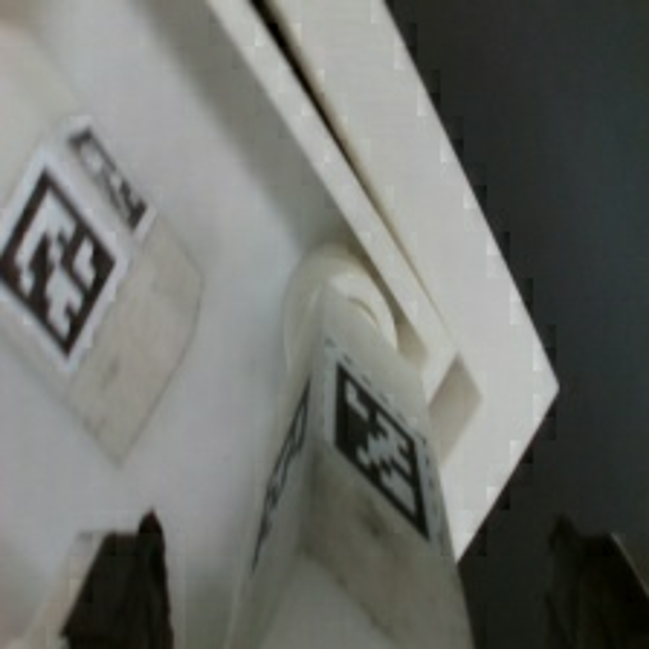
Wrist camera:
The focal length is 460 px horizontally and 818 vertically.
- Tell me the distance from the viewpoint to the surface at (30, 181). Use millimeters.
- 111 mm.
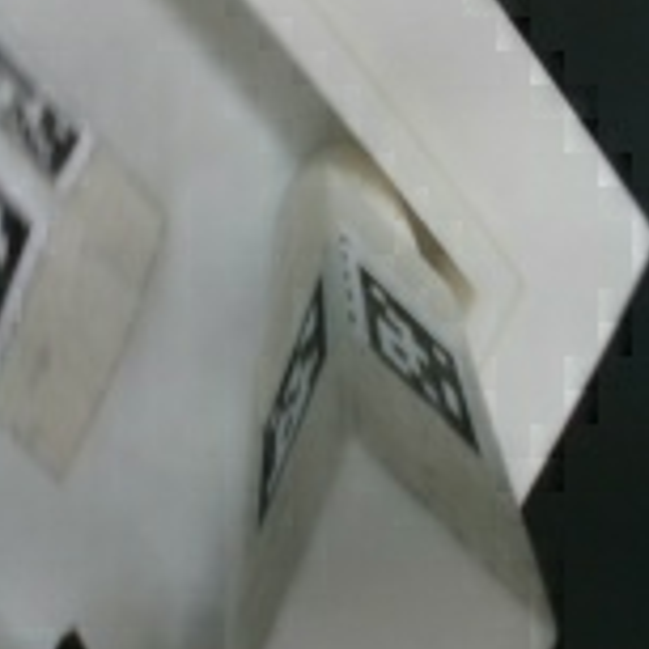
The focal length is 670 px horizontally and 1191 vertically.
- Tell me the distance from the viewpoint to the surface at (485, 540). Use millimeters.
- 84 mm.
